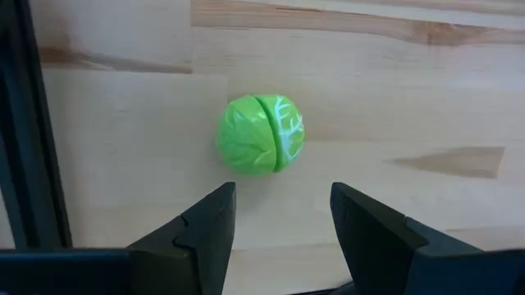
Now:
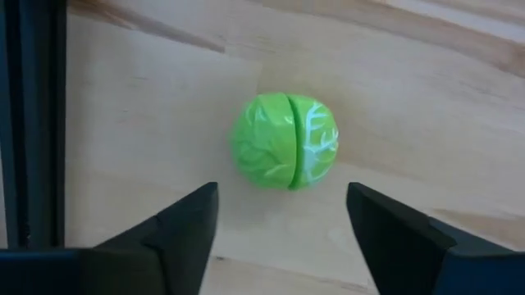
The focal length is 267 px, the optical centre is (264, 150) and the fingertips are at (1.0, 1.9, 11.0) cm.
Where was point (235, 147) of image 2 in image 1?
[222, 148]
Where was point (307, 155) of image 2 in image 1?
[282, 139]
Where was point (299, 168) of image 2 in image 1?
[279, 151]
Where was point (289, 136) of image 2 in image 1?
[265, 127]
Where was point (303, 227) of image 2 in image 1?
[292, 202]
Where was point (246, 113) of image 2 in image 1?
[225, 118]
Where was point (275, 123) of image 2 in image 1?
[251, 120]
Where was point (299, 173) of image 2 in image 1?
[279, 155]
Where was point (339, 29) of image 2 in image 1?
[282, 35]
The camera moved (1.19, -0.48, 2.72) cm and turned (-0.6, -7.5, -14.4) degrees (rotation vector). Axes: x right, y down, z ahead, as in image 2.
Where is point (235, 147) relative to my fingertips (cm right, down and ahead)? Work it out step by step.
Match in image 1: (222, 148)
Lens distortion: small
Without the rotation = (222, 148) rotated by (0.6, 7.5, 14.4) degrees = (259, 139)
Shift in x = 259 - 235 = 24 px
Pixels from centre = 259 - 264 = -5 px
Depth = (focal length × move right - pixels from centre × move ahead) / shift = (267 × 1.19 - (-5) × 2.72) / 24 = (317.73 - (-13.6)) / 24 = 331.33 / 24 = 13.8 cm
Right of the camera = (x - centre x) × depth / focal length = (235 - 264) × 13.8 / 267 = -1.5 cm
Down from the camera = (y - centre y) × depth / focal length = (147 - 150) × 13.8 / 267 = -0.2 cm
Offset = (right, down, depth) - fingertips = (-1.5, -0.2, 13.8) - (1.0, 1.9, 11.0) = (-2.5, -2.1, 2.8) cm
If I closed now, would that point be between the fingertips? no
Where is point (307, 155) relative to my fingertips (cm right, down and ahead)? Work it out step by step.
Match in image 1: (282, 139)
Lens distortion: small
Without the rotation = (282, 139) rotated by (0.6, 7.5, 14.4) degrees = (320, 145)
Shift in x = 320 - 307 = 13 px
Pixels from centre = 320 - 264 = 56 px
Depth = (focal length × move right - pixels from centre × move ahead) / shift = (267 × 1.19 - 56 × 2.72) / 13 = (317.73 - 152.32) / 13 = 165.41 / 13 = 12.7 cm
Right of the camera = (x - centre x) × depth / focal length = (307 - 264) × 12.7 / 267 = 2.0 cm
Down from the camera = (y - centre y) × depth / focal length = (155 - 150) × 12.7 / 267 = 0.2 cm
Offset = (right, down, depth) - fingertips = (2.0, 0.2, 12.7) - (1.0, 1.9, 11.0) = (1.0, -1.7, 1.7) cm
If I closed now, would that point be between the fingertips? no
